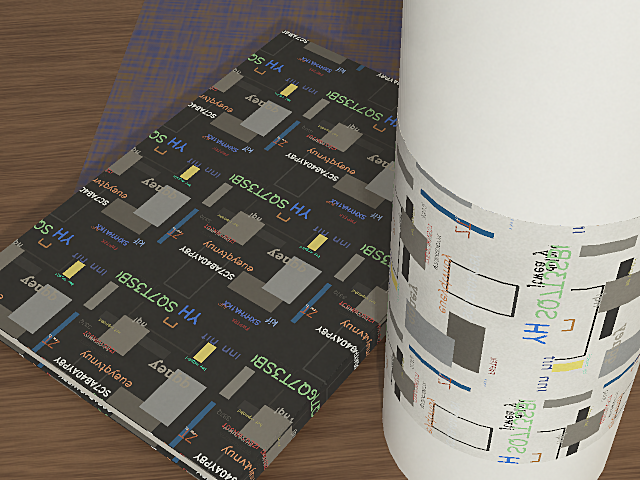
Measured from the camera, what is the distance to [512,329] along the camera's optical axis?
314 millimetres

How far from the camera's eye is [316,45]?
0.57 meters

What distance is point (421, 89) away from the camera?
0.28 meters

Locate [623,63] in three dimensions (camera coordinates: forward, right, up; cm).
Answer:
(24.2, 6.7, 3.9)

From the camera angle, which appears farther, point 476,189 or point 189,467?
point 189,467

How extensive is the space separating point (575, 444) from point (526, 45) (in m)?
0.17

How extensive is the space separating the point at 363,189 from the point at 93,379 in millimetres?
149

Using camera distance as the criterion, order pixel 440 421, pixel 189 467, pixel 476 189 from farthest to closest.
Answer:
pixel 189 467 → pixel 440 421 → pixel 476 189

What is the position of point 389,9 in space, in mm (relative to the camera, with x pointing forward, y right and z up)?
(607, 39, 128)

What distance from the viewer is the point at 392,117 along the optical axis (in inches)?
20.74

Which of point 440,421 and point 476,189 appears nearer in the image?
point 476,189

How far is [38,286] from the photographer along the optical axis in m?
0.46

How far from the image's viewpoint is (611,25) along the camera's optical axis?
23.5 centimetres

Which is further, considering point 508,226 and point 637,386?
point 637,386

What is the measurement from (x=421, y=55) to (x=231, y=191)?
0.23 meters

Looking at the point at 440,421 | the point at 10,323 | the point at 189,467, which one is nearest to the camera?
the point at 440,421

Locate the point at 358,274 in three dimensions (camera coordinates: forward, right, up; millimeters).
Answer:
(459, 16, -14)

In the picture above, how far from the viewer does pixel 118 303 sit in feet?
1.48

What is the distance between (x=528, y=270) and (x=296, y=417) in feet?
0.48

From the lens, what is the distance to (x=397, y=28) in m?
0.59

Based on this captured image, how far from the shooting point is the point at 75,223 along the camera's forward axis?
481mm

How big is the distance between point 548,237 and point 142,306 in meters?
0.21

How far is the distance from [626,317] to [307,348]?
0.15 meters
